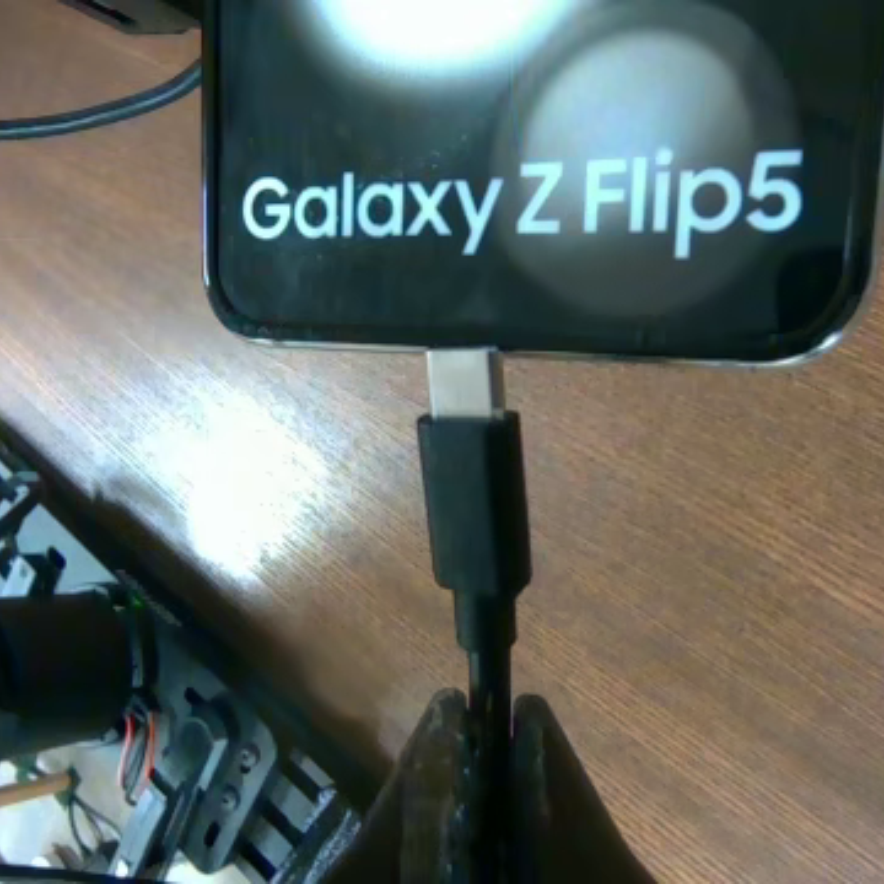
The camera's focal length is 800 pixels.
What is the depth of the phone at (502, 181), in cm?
8.1
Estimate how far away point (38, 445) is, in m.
0.436
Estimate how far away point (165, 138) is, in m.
0.417
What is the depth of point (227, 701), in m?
0.315
